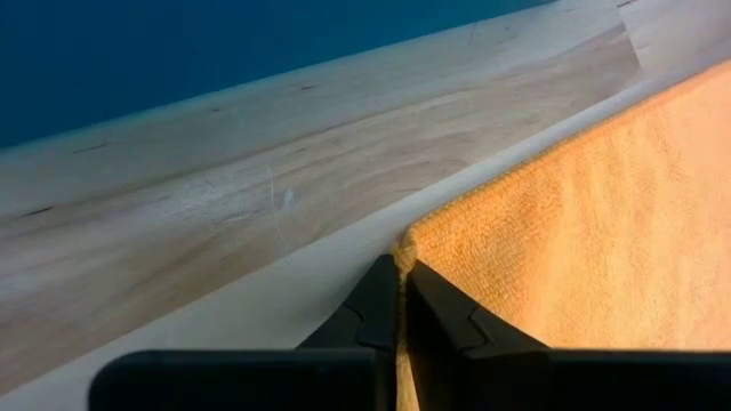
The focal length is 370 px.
Q: Depth estimate for point (215, 43), please. Measure in centimeters. Format: JSON
A: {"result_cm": 9.0}
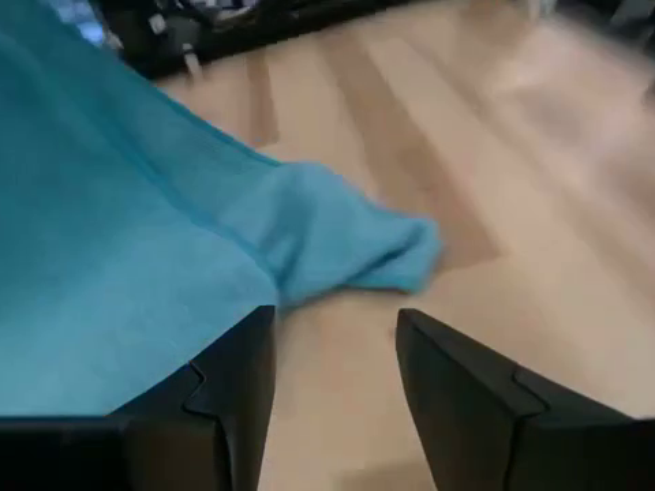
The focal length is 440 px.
Q: Depth estimate for point (303, 362), please. Measure in centimeters. Format: JSON
A: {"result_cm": 18.0}
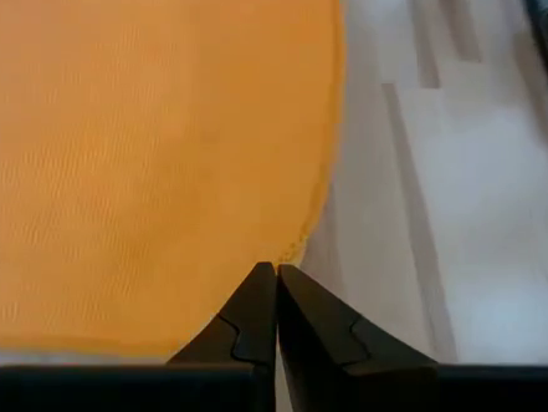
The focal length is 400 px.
Q: Depth estimate for point (250, 350), please. Measure in centimeters. Format: JSON
A: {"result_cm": 6.1}
